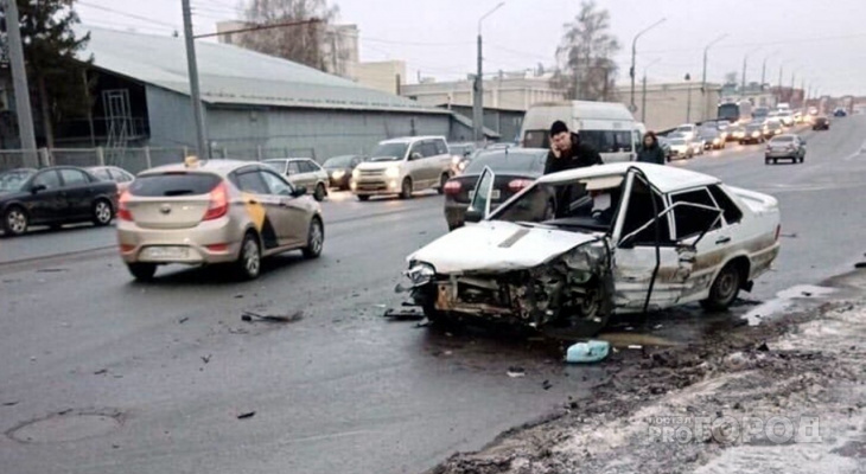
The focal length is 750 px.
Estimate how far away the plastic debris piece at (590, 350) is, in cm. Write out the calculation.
Edge pixels: (565, 352), (611, 351)
True size ≈ 38.2 cm
Size in pixels = sqrt((611 - 565)^2 + (352 - 351)^2) = 46 px
Distance from the camera = focal length * true size / size in pixels = 750 * 38.2 / 46 = 622.8 cm
